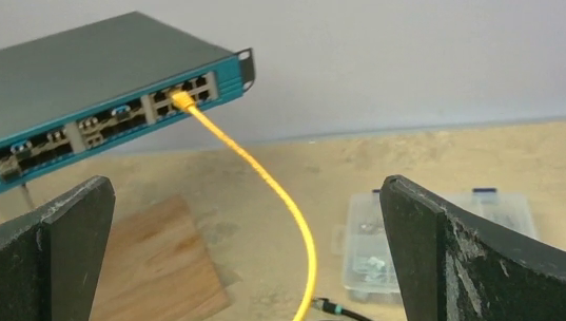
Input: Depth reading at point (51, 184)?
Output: Roughly 0.811 m.
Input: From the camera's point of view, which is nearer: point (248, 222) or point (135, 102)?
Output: Point (135, 102).
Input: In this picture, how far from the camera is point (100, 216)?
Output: Roughly 0.132 m.
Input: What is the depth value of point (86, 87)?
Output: Roughly 0.405 m.
